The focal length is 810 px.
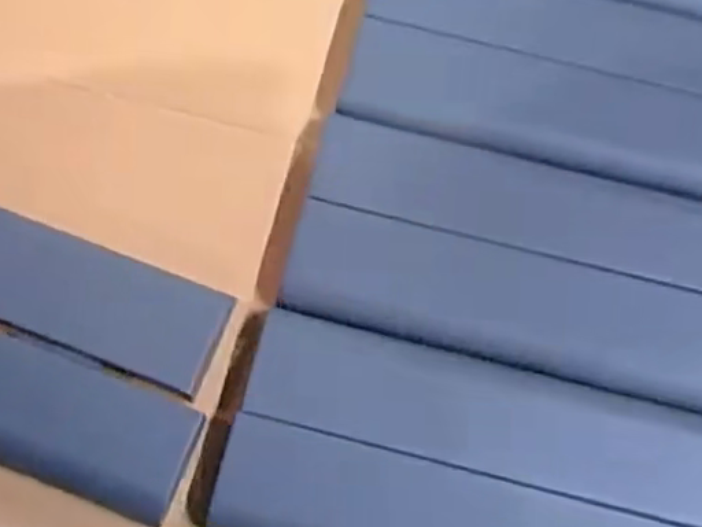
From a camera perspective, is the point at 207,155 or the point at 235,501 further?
the point at 207,155

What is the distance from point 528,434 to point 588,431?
0.038 m

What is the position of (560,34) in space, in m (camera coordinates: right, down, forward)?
(0.151, -0.165, 0.612)

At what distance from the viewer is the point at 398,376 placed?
51.7cm

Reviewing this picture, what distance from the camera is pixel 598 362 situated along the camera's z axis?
1.747ft

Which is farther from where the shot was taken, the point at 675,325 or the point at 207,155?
the point at 207,155

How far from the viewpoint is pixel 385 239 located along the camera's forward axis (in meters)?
0.544

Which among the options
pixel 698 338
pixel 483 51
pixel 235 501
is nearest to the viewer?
pixel 235 501

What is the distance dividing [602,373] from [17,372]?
1.219 feet

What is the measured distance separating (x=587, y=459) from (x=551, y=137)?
0.729 feet

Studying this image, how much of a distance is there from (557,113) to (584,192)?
6.3cm

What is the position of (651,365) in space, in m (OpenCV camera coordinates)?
(0.194, 0.067, 0.535)

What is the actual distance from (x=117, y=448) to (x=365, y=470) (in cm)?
15.1

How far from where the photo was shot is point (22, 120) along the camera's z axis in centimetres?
58.6

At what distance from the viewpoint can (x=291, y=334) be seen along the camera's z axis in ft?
1.716

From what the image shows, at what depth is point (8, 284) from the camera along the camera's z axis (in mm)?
512

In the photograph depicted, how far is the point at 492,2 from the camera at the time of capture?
24.25 inches

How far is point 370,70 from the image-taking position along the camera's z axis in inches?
23.13

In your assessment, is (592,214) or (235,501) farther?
(592,214)

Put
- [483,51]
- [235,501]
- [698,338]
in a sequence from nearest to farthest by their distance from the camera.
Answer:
[235,501]
[698,338]
[483,51]

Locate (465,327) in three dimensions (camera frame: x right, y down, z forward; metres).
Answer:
(0.074, 0.042, 0.534)

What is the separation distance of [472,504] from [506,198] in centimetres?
20.6

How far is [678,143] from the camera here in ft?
1.937
